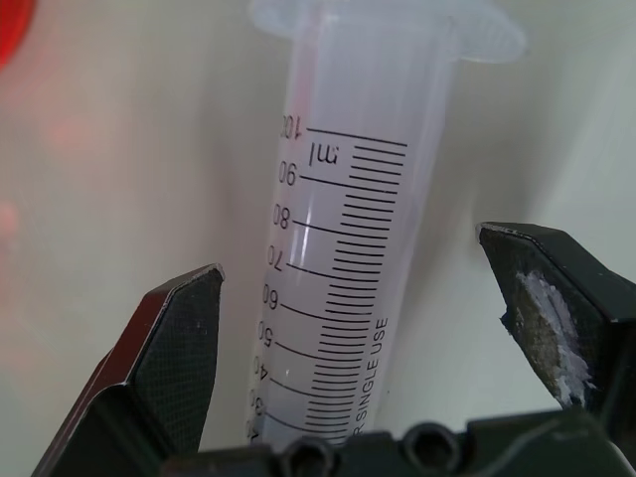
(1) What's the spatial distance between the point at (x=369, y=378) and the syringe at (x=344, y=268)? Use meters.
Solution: 0.027
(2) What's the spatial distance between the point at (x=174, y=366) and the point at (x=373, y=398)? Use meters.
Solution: 0.047
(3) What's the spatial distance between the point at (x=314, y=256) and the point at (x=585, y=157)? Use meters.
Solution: 0.077
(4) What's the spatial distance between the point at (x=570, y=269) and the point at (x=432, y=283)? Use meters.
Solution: 0.045
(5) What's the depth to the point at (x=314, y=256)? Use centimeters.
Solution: 8.2
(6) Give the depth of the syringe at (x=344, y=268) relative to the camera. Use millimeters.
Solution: 81
